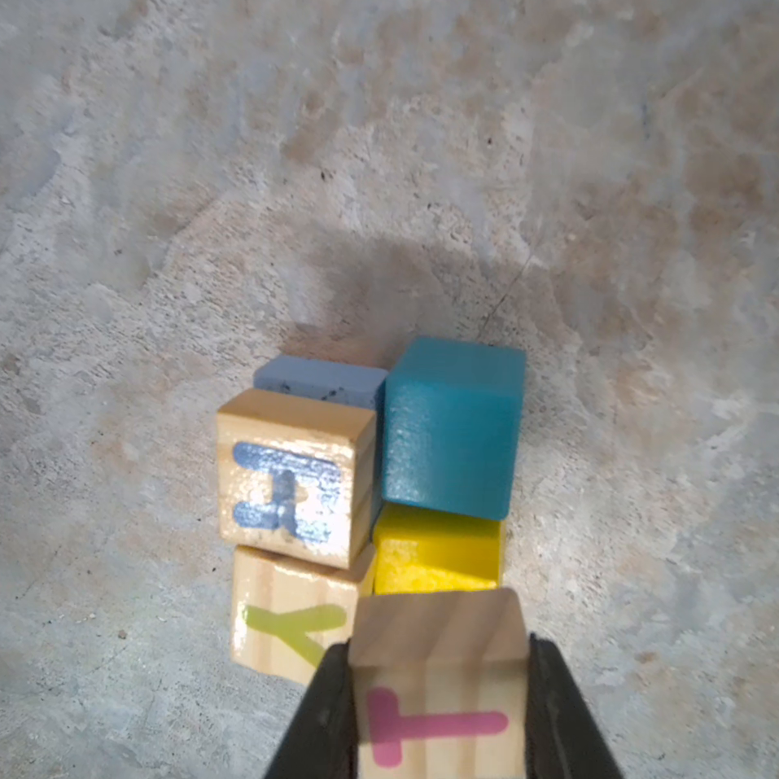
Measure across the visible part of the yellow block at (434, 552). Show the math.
Actual span: about 2.9 cm
Edge pixels: (375, 550), (501, 556)
Apparent span = sqrt((501 - 375)^2 + (556 - 550)^2) = 126 px
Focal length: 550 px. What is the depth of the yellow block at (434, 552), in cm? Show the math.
Distance = focal length * actual span / apparent span = 550 * 2.9 / 126 = 12.7 cm
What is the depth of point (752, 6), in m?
0.113
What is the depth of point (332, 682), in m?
0.082
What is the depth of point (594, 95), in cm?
12.3
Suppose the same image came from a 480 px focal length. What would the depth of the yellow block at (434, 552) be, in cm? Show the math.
Distance = focal length * actual span / apparent span = 480 * 2.9 / 126 = 11.0 cm
